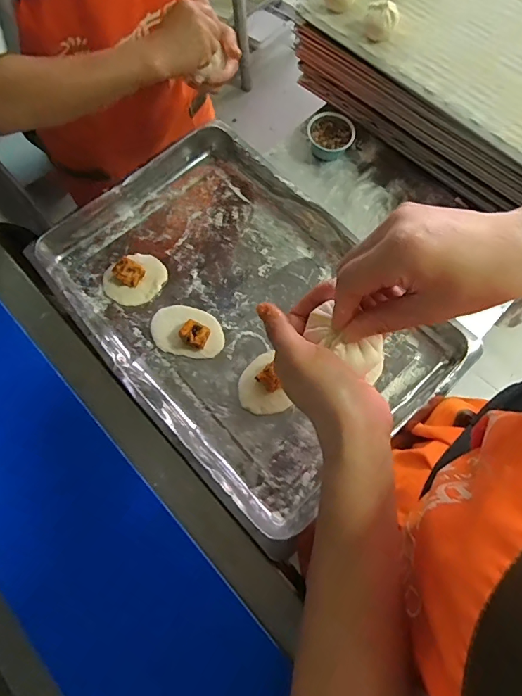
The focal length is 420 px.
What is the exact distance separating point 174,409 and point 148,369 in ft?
0.24

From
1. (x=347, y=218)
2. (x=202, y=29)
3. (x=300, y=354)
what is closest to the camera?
(x=300, y=354)

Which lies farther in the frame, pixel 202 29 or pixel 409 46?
pixel 409 46

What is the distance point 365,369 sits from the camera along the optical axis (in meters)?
0.29

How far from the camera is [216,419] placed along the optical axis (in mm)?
601

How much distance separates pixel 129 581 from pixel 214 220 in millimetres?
570

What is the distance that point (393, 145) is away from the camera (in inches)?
29.02

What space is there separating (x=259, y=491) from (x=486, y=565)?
39.9cm

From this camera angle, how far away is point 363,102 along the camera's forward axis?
2.367ft

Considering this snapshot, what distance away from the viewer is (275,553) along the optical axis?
501mm

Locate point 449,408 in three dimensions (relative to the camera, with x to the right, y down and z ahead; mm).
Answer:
(227, 72, 508)

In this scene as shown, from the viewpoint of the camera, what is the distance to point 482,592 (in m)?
0.18

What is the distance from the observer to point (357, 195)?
28.45 inches

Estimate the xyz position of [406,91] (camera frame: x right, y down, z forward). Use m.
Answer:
(0.228, -0.400, 0.639)

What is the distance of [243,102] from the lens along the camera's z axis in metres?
1.76

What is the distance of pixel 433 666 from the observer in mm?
214

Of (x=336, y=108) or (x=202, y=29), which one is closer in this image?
(x=202, y=29)

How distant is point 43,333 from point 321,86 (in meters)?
0.65

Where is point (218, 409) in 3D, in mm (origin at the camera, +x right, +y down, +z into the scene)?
(-61, 86, 606)

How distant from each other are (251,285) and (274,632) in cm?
45.6

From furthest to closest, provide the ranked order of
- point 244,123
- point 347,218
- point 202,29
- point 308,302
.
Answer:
point 244,123, point 347,218, point 202,29, point 308,302

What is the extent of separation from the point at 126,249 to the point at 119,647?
1.840 feet

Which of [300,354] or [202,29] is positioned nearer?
[300,354]
